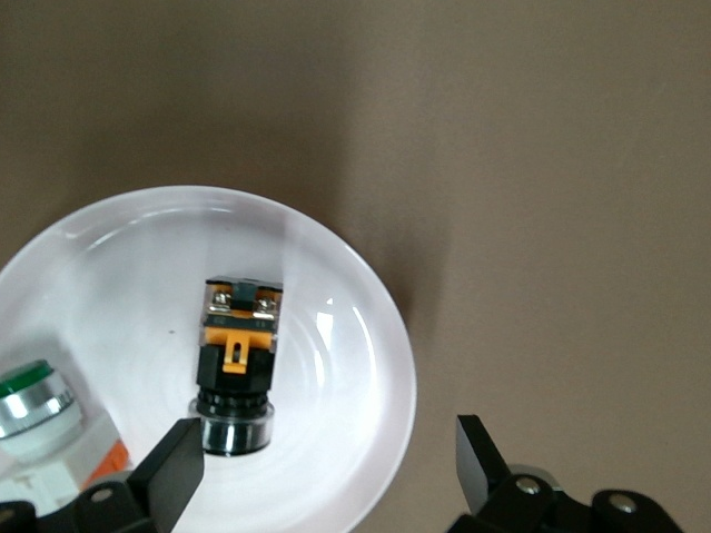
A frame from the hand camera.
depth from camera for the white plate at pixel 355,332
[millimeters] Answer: Estimated at 197 millimeters.
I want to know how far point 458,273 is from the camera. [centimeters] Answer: Point 458,273 sits about 20.4 centimeters away.
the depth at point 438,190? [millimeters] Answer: Roughly 196 millimeters from the viewpoint.
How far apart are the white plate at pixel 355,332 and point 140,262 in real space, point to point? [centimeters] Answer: The distance is about 9.7 centimeters.
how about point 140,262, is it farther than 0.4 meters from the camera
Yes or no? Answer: No.
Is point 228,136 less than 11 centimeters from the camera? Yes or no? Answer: No.
